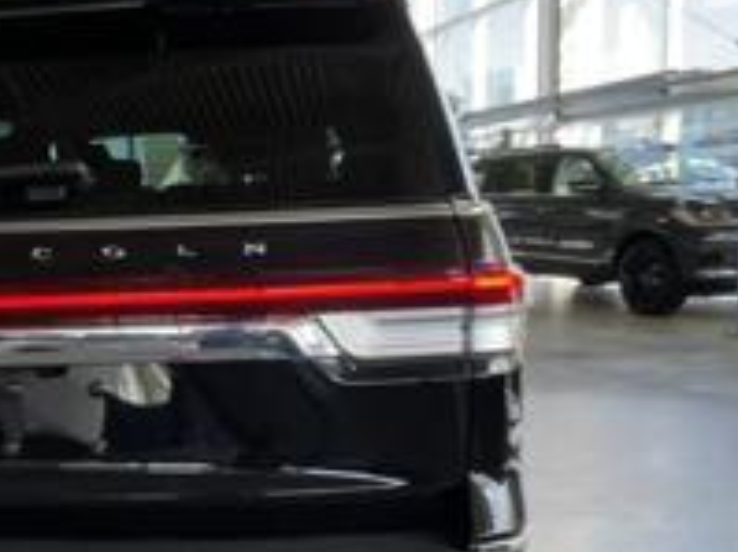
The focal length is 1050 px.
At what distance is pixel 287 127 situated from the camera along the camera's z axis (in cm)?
182

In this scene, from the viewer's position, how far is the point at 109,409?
5.21 feet

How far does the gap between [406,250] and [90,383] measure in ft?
1.72

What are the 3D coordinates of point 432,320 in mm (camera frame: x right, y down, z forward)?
(83, 72, 1625)

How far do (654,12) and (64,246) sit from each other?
13.7m

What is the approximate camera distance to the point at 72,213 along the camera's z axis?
1641 millimetres

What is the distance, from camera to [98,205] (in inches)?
65.5

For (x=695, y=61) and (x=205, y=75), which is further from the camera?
(x=695, y=61)

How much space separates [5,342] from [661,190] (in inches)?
334

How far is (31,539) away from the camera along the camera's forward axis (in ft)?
5.28

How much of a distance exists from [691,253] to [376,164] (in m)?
7.80

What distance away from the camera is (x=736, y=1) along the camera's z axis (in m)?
12.9

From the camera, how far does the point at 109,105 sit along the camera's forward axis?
184cm

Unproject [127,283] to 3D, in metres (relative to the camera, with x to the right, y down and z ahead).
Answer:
(-0.37, 0.01, 1.55)

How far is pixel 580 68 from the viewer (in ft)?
49.1

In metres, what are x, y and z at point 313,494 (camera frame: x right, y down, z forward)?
(-0.10, 0.35, 1.64)

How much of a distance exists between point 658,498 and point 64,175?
3030 millimetres

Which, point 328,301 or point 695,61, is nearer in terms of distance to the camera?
point 328,301

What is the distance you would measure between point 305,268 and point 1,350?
479 millimetres

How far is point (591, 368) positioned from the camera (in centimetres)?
693
